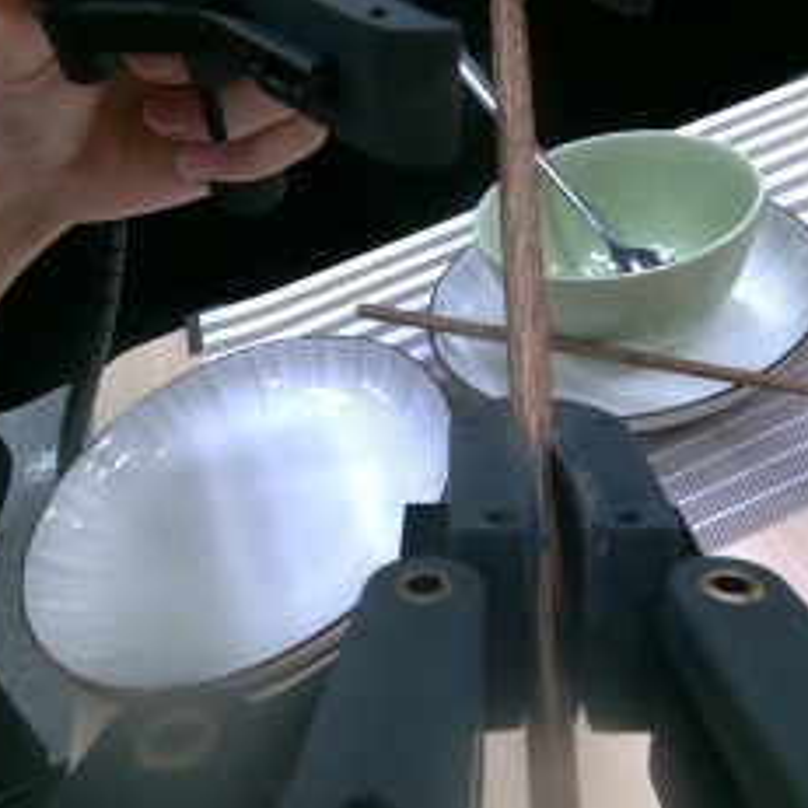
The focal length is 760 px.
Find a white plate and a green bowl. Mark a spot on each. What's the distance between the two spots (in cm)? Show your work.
White plate: at (222, 529), depth ≈ 32.9 cm
Green bowl: at (669, 183), depth ≈ 35.6 cm
Offset in the image plane ≈ 25.7 cm
Depth offset = 35.6 - 32.9 = 2.7 cm
Total distance = sqrt(offset in the image plane^2 + depth offset^2) = sqrt(25.7^2 + 2.7^2) = 25.8 cm
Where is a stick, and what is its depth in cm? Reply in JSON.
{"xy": [596, 351], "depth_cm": 31.0}
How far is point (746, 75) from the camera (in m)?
1.531
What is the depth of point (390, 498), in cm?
31.4
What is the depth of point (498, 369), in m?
0.352
